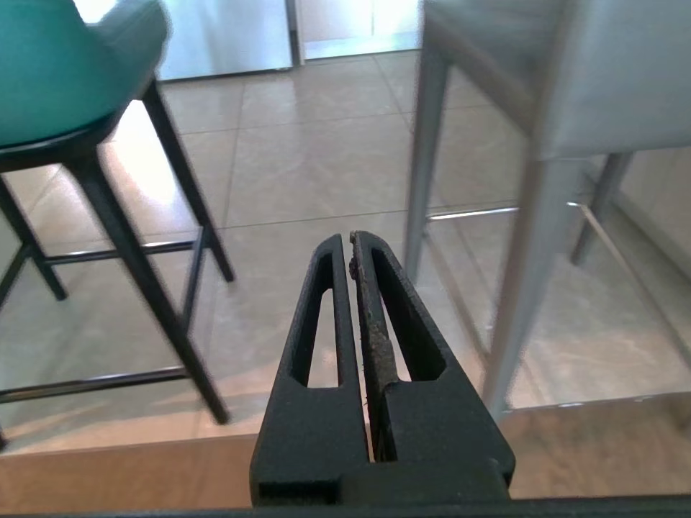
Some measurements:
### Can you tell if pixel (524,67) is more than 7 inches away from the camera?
yes

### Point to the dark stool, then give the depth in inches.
(627,73), 14.3 inches

